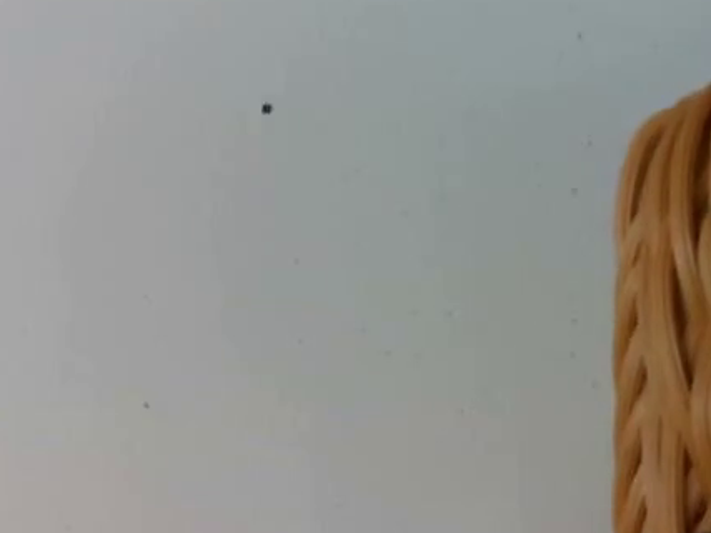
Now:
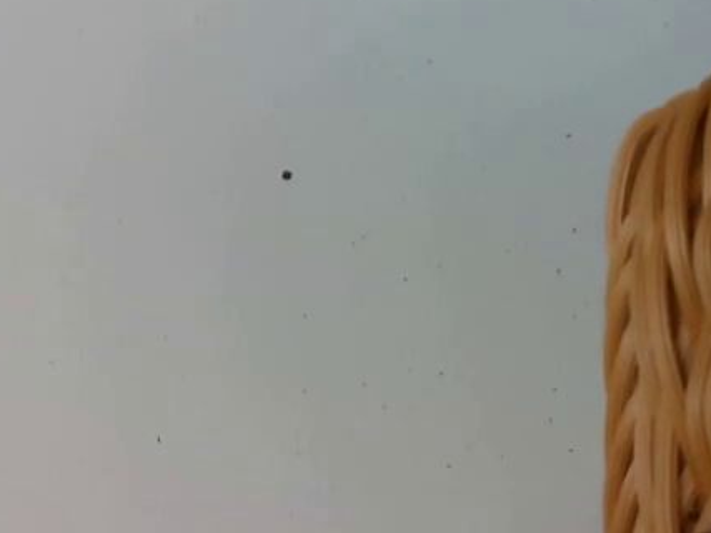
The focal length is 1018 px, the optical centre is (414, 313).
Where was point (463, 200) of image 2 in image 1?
[461, 123]
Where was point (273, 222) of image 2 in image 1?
[255, 162]
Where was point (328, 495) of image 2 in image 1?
[336, 450]
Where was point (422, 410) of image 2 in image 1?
[430, 353]
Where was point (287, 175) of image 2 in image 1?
[266, 110]
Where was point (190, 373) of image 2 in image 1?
[177, 332]
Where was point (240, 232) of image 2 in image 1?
[219, 176]
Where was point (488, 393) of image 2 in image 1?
[502, 330]
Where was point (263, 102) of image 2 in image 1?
[234, 31]
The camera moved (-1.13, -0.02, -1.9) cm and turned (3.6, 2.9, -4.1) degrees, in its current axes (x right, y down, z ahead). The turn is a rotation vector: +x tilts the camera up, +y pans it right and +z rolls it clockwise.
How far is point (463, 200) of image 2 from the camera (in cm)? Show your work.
Match in image 1: (461, 123)
Lens distortion: small
With the camera's turn undone = (461, 123) rotated by (-3.6, -2.9, 4.1) degrees = (420, 191)
Disparity in x = 420 − 463 = -43 px
Pixels from centre = 420 − 414 = 6 px
Depth = (focal length × move right − pixels from centre × move ahead) ÷ disparity = (1018 × (-1.13) − 6 × (-1.9)) ÷ (-43) = (-1150.34 − (-11.4)) ÷ (-43) = -1138.94 ÷ (-43) = 26.5 cm
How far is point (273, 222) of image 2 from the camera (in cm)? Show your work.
Match in image 1: (255, 162)
Lens distortion: small
With the camera's turn undone = (255, 162) rotated by (-3.6, -2.9, 4.1) degrees = (212, 213)
Disparity in x = 212 − 273 = -61 px
Pixels from centre = 212 − 414 = -202 px
Depth = (focal length × move right − pixels from centre × move ahead) ÷ disparity = (1018 × (-1.13) − (-202) × (-1.9)) ÷ (-61) = (-1150.34 − 383.8) ÷ (-61) = -1534.14 ÷ (-61) = 25.1 cm
